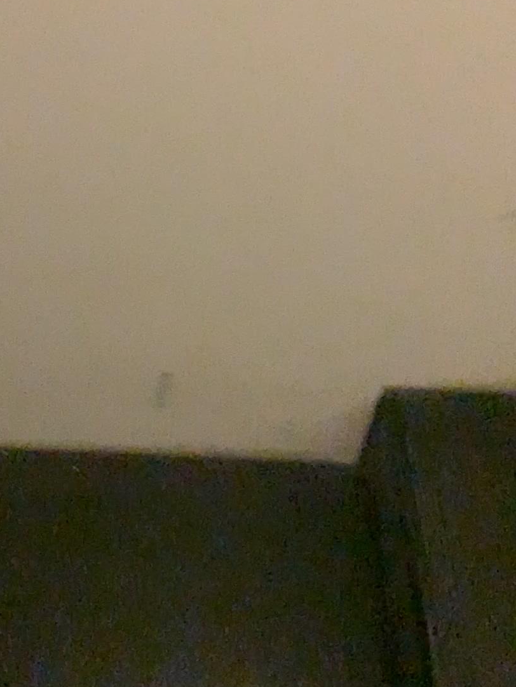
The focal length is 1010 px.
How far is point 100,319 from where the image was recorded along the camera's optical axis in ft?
3.81

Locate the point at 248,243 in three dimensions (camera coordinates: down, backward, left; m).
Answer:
(-0.11, -1.07, 0.01)

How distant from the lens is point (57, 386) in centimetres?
126

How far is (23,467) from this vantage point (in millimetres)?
1338

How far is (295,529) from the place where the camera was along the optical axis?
134cm

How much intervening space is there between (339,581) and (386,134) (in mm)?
602

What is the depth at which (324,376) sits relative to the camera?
127cm

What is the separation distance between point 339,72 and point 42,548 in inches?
28.1

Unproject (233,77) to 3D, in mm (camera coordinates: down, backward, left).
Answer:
(-239, -897, 21)

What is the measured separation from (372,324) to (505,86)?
0.35 metres

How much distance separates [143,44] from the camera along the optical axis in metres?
0.86

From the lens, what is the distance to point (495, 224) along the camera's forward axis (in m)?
1.06

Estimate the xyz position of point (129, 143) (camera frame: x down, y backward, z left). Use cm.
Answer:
(-19, -95, 12)

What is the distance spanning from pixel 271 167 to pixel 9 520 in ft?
1.98

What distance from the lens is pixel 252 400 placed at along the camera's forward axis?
4.27ft

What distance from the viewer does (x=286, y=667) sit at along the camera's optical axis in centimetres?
122
